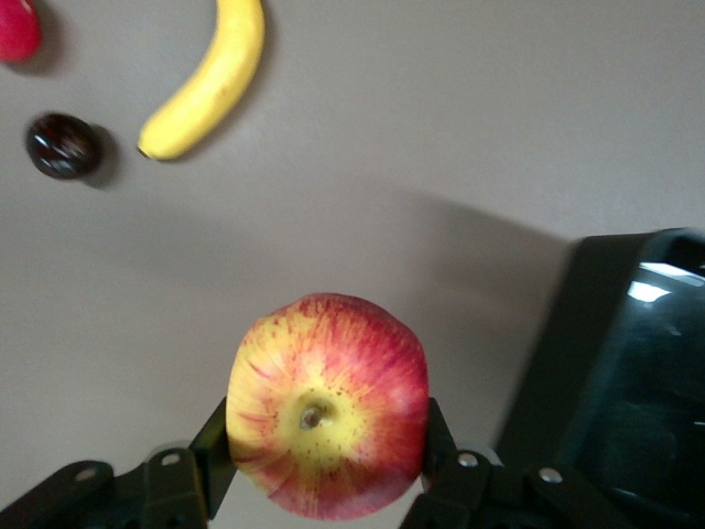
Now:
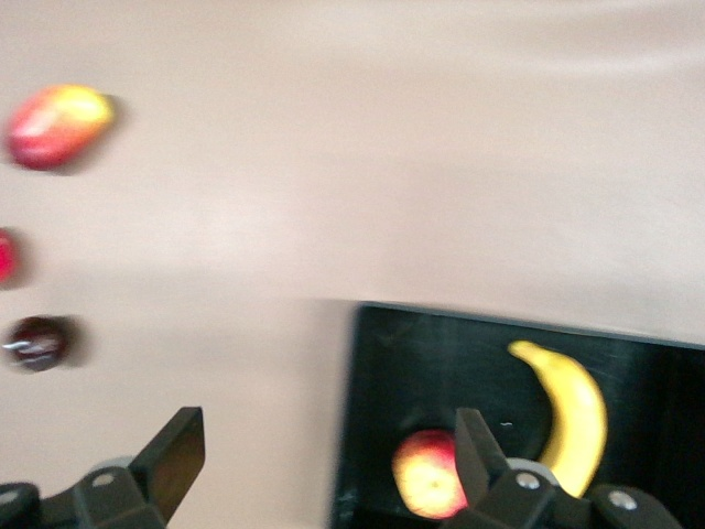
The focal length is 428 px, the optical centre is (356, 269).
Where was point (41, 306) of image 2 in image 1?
[66, 107]
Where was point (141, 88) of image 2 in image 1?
out of view
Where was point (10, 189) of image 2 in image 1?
out of view
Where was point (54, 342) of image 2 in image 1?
[84, 152]
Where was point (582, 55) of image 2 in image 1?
out of view
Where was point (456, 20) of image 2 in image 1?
out of view
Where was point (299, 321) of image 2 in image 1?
[367, 202]
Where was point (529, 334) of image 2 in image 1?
hidden
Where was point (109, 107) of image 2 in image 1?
out of view
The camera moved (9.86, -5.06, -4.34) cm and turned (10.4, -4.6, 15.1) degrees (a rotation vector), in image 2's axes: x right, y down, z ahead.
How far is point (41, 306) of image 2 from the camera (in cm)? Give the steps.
Match in image 1: (66, 107)
Lens distortion: small
Corrected for the turn = (66, 107) rotated by (-10.4, 4.6, -15.1) degrees = (103, 265)
Shift in x = 103 - 41 = 62 px
Pixels from centre = 103 - 356 = -253 px
Depth = (focal length · move right - pixels from centre · move ahead) / shift = (428 · 9.86 - (-253) · (-4.34)) / 62 = (4220.08 - 1098.02) / 62 = 3122.06 / 62 = 50.4 cm
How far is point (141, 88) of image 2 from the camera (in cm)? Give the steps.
Match in image 1: out of view, so can't triangulate
Depth ≈ 47.9 cm
